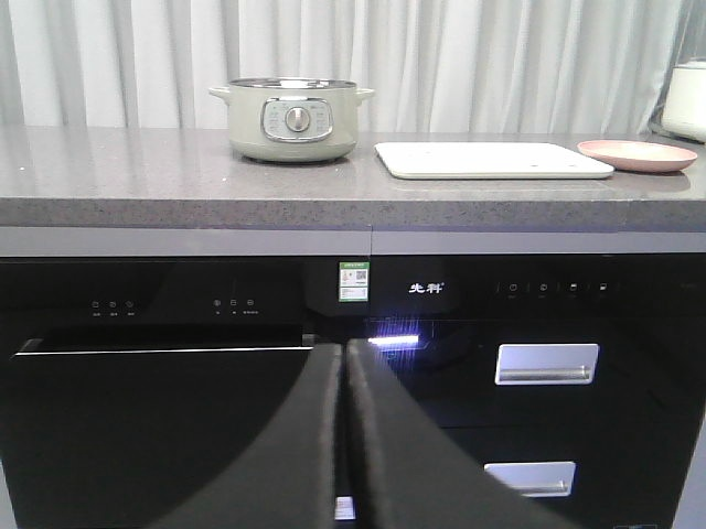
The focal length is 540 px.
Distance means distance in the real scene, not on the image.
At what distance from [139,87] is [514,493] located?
4.576ft

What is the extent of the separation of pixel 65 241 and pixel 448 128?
3.057 feet

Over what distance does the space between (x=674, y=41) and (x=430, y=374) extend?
104.7cm

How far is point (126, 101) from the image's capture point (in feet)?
4.401

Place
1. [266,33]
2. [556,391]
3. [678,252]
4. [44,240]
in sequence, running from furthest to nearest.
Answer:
[266,33]
[556,391]
[678,252]
[44,240]

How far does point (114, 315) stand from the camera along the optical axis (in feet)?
2.660

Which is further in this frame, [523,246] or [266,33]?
[266,33]

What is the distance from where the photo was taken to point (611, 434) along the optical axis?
0.942 metres

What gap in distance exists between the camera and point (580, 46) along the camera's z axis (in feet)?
4.364

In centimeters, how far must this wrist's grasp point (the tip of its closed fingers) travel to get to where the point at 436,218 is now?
67.4

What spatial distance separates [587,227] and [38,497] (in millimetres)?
969

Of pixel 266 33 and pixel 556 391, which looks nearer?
pixel 556 391

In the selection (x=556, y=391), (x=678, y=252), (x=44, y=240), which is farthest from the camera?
(x=556, y=391)

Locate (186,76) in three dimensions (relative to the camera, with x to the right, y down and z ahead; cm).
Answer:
(-36.4, -39.4, 132.2)

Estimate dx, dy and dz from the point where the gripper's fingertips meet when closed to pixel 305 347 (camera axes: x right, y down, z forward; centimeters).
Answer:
(-5.1, 13.2, 70.5)

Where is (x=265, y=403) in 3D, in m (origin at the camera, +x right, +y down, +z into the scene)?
(-0.117, 0.262, 0.877)

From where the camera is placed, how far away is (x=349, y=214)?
2.523ft

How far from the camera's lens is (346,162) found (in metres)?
0.996

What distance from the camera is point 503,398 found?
906 millimetres

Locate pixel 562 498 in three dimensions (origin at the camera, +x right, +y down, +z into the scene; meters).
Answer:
(0.401, 0.464, 0.988)

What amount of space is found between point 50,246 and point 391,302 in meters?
0.493

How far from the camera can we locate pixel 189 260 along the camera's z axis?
0.791 meters

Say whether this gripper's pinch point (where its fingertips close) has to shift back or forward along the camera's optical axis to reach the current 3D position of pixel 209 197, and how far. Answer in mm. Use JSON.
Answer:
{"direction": "forward", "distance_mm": 641}

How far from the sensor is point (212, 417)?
87.7 cm

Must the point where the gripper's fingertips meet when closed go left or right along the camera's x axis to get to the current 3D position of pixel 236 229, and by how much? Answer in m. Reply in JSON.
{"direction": "left", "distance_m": 0.145}

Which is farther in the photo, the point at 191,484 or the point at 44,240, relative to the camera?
the point at 191,484

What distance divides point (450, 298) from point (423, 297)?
43 mm
